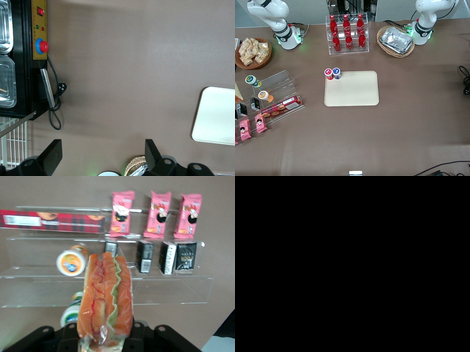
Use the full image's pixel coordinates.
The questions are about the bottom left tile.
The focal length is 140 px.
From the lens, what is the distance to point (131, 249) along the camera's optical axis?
0.460 meters

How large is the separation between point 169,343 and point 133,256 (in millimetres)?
385

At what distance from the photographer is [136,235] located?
0.455 m

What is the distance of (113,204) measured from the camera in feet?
1.203

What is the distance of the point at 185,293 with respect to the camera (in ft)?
1.717

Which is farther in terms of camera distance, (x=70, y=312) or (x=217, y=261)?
(x=217, y=261)

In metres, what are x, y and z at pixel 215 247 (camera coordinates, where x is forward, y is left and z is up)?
(0.489, -0.335, 0.059)

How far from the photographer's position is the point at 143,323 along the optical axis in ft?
0.373

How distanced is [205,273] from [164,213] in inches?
11.46

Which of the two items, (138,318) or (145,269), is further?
(138,318)

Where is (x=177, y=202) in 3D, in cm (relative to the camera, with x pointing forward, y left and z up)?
(43.9, -18.1, 19.2)

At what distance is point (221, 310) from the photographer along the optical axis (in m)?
0.566

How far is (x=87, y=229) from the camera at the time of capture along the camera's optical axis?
0.336 metres

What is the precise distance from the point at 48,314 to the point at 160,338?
0.528 metres

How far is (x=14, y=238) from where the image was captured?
1.394 ft

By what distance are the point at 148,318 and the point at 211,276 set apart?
280mm
